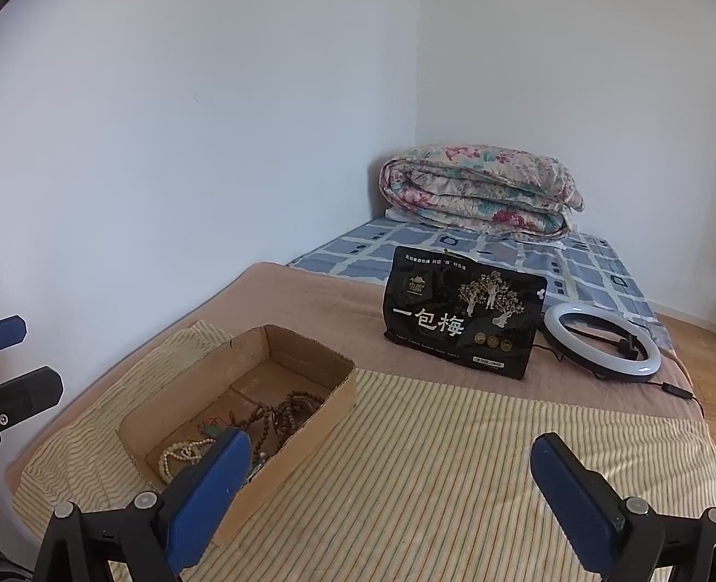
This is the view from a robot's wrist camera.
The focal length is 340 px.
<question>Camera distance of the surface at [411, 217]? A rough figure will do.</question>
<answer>Around 125 centimeters.</answer>
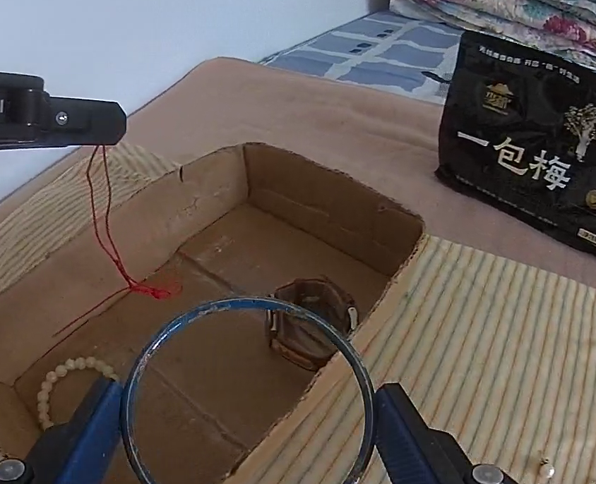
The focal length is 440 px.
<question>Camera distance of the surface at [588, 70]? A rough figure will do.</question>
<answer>Around 29 centimeters.</answer>
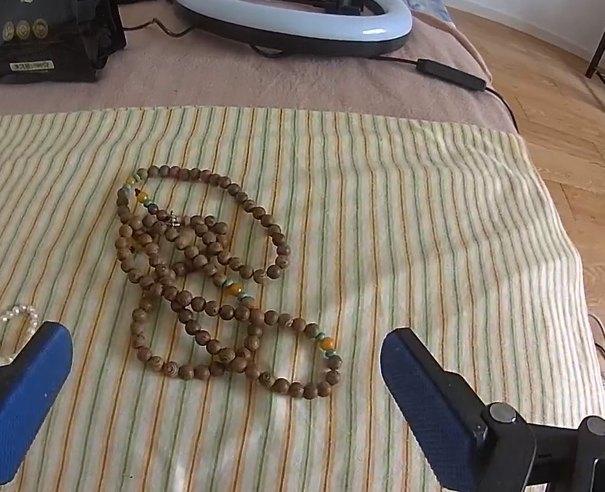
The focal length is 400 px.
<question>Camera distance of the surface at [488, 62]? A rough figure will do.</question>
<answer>Around 109 centimeters.</answer>
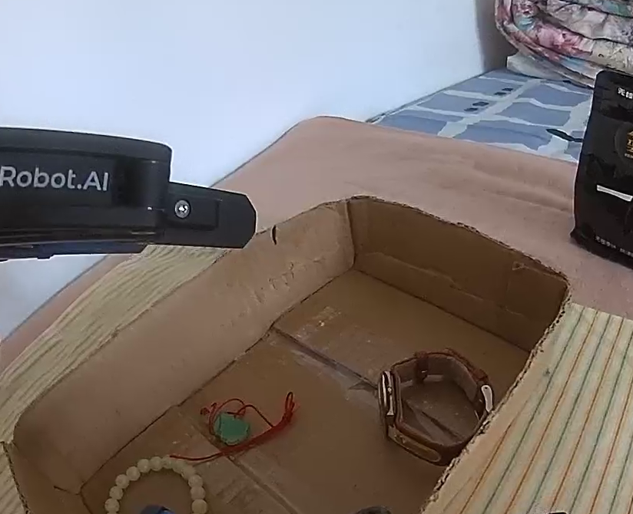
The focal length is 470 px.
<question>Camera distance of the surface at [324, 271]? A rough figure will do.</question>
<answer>Around 33 centimeters.</answer>
